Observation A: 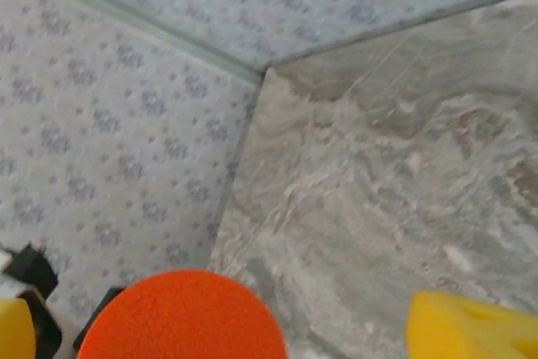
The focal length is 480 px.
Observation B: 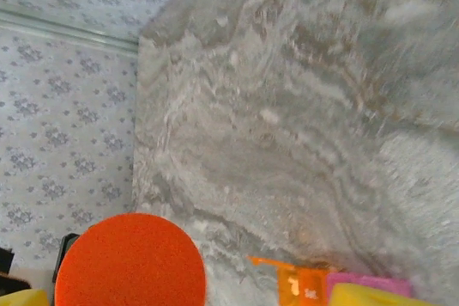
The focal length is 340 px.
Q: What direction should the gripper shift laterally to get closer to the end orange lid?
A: left
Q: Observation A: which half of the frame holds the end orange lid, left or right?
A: left
